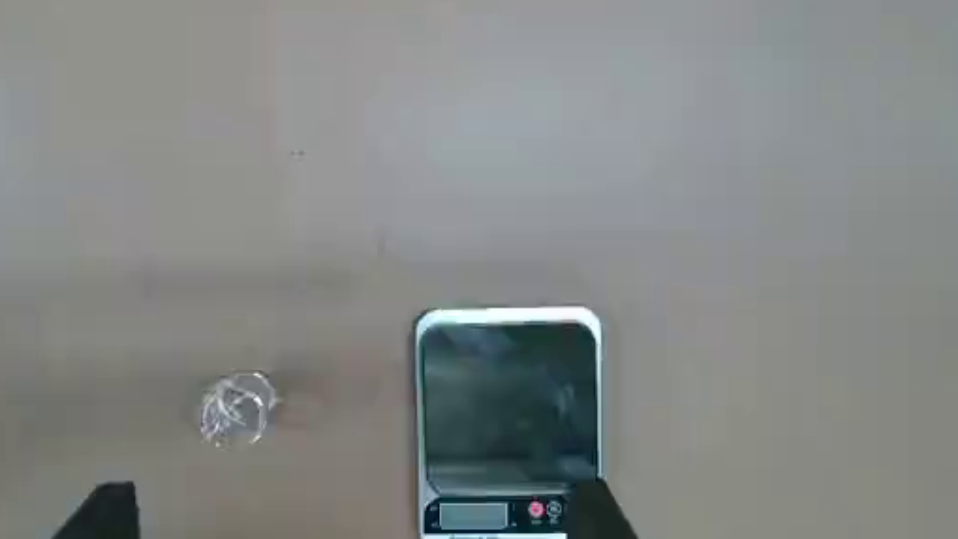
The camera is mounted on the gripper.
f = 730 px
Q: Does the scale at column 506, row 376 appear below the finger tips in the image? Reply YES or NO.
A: NO.
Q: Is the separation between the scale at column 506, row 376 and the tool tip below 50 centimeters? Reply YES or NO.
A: YES.
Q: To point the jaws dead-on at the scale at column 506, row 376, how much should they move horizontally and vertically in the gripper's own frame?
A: Right by 9.1 centimeters, then down by 10.9 centimeters.
